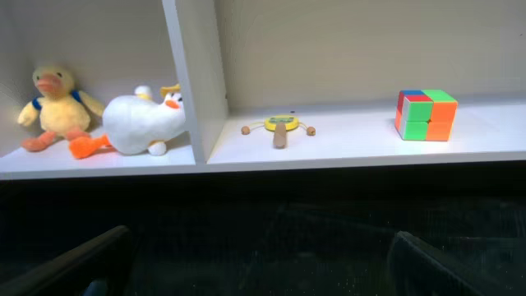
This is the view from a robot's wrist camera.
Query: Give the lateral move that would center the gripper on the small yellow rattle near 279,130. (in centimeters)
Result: right 1.9 cm
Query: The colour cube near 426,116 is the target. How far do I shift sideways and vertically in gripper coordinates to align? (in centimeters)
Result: right 18.8 cm, then down 3.9 cm
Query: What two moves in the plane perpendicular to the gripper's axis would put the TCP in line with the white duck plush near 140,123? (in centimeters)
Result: left 15.4 cm, then down 5.4 cm
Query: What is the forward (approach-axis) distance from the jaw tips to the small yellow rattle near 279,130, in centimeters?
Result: 26.3 cm
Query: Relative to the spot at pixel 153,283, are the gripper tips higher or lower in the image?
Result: higher
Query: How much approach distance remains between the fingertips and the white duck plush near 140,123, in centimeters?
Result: 23.2 cm
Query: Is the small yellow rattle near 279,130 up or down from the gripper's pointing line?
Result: down
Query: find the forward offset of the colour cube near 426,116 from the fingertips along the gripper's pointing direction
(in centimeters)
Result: 22.4 cm
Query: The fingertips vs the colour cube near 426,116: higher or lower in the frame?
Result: lower
